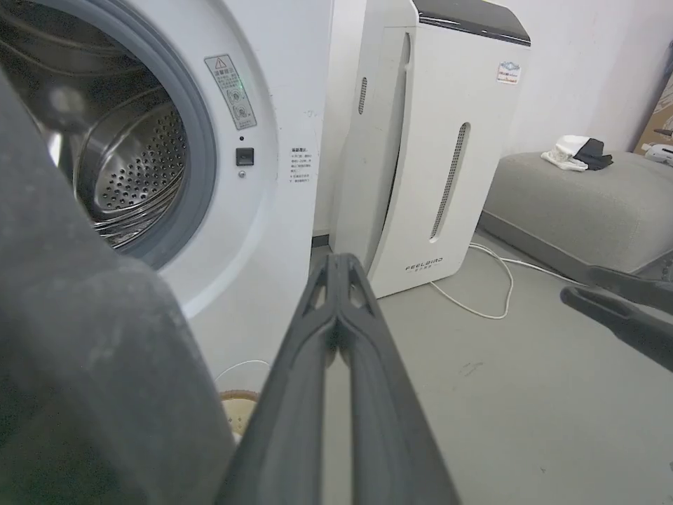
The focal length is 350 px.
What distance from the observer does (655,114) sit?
5.806ft

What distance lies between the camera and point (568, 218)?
1121 mm

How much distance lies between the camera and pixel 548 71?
1287 mm

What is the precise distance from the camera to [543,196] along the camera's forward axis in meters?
1.18

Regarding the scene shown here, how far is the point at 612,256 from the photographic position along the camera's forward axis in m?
1.03

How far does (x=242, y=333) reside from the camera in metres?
0.53

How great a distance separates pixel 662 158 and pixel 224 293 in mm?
1842

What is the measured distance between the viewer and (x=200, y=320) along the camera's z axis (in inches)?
18.99

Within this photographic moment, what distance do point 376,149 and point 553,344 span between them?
0.69m

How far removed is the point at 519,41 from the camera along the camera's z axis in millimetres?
736

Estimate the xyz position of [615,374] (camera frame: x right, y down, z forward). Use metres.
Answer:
(0.694, 0.306, 0.823)

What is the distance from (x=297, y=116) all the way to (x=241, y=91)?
2.64 inches

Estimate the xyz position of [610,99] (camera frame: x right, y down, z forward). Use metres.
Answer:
(1.322, -0.738, 1.561)

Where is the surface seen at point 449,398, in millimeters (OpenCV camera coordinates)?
(236, 307, 722)

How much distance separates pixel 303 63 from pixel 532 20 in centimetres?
120.4

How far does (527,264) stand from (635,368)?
46.9cm

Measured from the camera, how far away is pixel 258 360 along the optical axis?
1.918ft

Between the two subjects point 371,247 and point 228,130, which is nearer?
point 228,130

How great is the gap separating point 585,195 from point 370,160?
29.38 inches

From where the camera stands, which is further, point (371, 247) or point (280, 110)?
point (371, 247)

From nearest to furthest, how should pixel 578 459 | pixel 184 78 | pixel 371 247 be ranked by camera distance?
pixel 184 78
pixel 578 459
pixel 371 247

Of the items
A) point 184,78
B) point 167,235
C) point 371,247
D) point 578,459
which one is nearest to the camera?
point 184,78

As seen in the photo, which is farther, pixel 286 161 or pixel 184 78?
pixel 286 161
